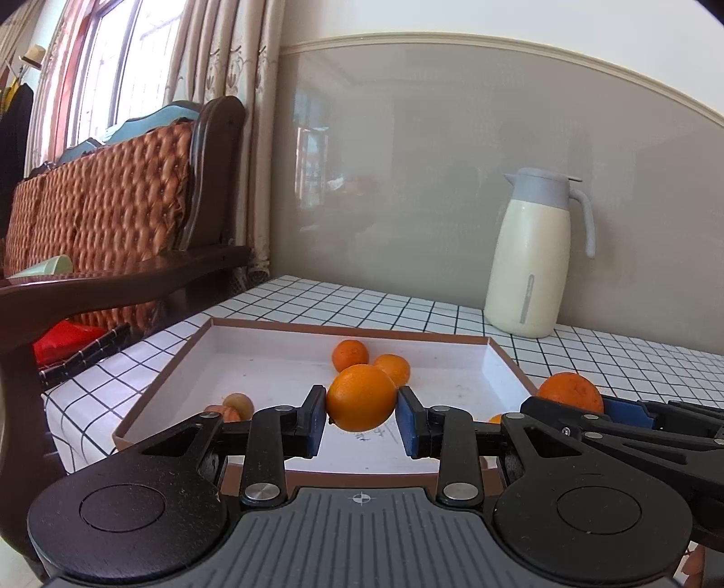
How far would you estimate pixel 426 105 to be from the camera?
1.873 feet

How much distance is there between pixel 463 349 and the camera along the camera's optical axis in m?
0.38

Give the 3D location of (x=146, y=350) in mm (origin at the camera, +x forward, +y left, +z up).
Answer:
(360, 269, -47)

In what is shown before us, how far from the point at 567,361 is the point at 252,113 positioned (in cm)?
77.4

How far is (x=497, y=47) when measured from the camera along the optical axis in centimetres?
48.1

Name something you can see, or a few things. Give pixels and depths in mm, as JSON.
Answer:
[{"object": "cream thermos jug", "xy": [531, 258], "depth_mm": 470}, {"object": "dark wooden armchair", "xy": [117, 203], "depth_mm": 623}, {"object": "shallow box tray", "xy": [492, 362], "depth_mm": 364}]

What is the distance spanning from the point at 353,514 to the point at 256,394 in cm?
28.1

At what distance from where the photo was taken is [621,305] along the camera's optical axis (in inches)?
21.63

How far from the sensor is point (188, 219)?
1.928 ft

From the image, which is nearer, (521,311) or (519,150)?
(521,311)

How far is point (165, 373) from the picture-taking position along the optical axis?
25.3cm

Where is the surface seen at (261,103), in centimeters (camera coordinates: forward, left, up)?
(61.6, 22.0, 45.9)

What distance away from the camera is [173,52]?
58.5 centimetres

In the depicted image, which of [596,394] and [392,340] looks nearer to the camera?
[596,394]

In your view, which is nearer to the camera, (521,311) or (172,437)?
(172,437)

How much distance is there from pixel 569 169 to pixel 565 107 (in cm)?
13.2

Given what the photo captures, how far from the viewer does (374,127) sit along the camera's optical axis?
61.7 centimetres

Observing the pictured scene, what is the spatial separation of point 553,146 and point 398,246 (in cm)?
38.2
